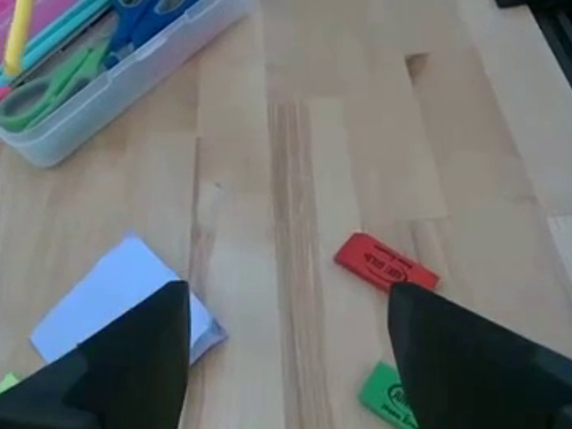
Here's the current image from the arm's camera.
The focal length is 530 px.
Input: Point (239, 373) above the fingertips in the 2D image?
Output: No.
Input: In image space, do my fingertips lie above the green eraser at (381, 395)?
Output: Yes.
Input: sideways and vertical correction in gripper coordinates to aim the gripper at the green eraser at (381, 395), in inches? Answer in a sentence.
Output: It's 1.9 in to the right and 3.8 in down.
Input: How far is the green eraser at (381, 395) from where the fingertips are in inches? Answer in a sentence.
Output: I'd put it at 5.5 in.
